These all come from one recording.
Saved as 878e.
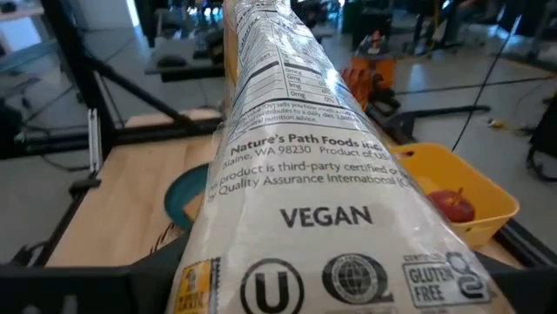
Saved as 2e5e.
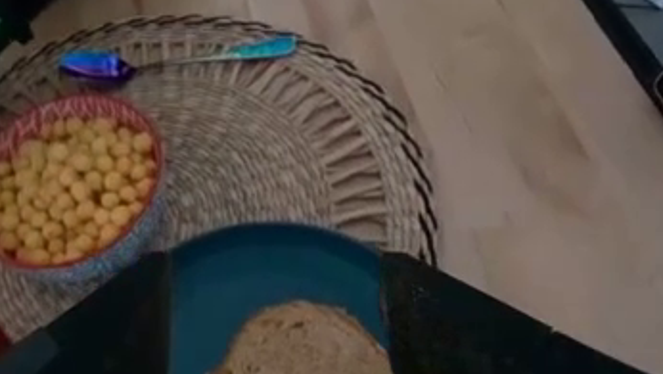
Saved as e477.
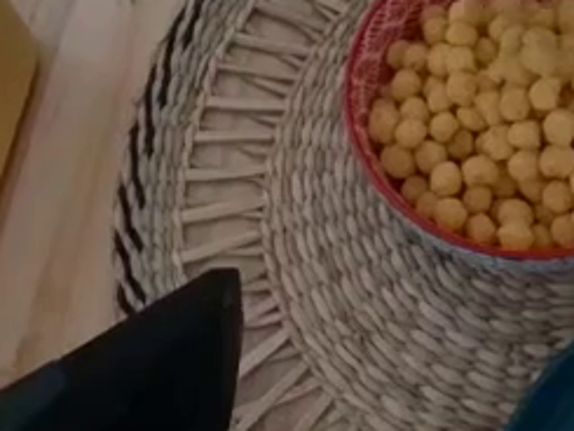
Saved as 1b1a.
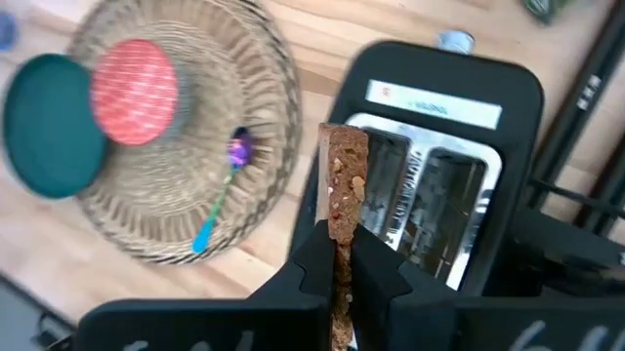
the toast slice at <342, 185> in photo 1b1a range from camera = 0.095 m
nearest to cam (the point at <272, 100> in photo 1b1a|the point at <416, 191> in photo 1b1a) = the point at <416, 191> in photo 1b1a
